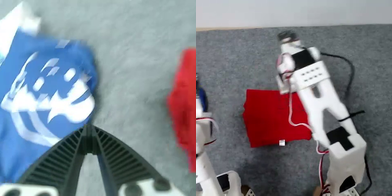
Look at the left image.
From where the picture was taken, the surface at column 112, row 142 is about 10.9 cm away.
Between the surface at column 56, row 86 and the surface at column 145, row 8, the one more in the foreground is the surface at column 56, row 86.
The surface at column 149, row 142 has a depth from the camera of 26.0 cm.
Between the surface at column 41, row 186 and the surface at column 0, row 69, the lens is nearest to the surface at column 41, row 186.
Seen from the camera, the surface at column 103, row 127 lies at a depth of 28.2 cm.
